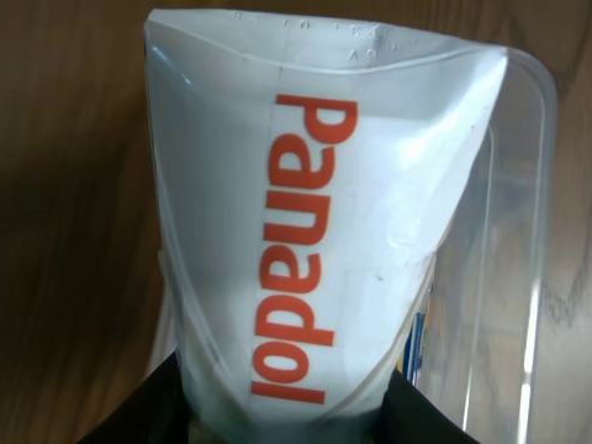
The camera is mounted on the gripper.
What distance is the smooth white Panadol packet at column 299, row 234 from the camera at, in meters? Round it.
0.06 meters
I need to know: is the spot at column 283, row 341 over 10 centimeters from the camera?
No
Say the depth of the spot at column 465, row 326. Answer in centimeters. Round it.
24 centimeters
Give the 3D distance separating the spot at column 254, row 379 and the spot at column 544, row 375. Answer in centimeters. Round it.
23 centimeters
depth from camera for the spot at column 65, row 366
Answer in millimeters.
231 millimeters
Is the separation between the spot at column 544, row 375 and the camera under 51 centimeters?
Yes
